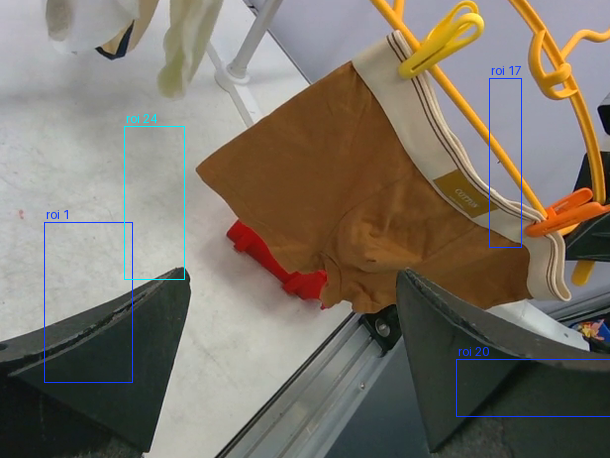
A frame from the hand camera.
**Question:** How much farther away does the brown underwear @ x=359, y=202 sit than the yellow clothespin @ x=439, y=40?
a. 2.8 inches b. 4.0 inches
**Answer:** b. 4.0 inches

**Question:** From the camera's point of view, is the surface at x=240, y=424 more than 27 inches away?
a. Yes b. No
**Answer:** b. No

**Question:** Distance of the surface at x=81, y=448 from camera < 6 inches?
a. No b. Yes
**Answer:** b. Yes

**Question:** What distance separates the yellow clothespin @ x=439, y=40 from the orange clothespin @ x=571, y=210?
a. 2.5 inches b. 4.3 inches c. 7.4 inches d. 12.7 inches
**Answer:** c. 7.4 inches

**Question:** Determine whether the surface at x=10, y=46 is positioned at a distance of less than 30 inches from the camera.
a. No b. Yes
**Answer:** b. Yes

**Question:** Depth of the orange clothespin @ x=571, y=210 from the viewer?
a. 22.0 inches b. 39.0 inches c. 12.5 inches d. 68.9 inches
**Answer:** c. 12.5 inches

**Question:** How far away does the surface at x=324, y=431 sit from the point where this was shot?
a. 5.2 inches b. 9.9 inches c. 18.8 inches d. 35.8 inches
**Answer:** c. 18.8 inches

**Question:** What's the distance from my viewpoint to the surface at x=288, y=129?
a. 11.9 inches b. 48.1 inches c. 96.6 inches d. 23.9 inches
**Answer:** a. 11.9 inches

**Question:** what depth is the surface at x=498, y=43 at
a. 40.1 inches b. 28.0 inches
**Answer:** b. 28.0 inches

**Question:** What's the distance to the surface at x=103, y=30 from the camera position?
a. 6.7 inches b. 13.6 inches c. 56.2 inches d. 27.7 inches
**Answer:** b. 13.6 inches

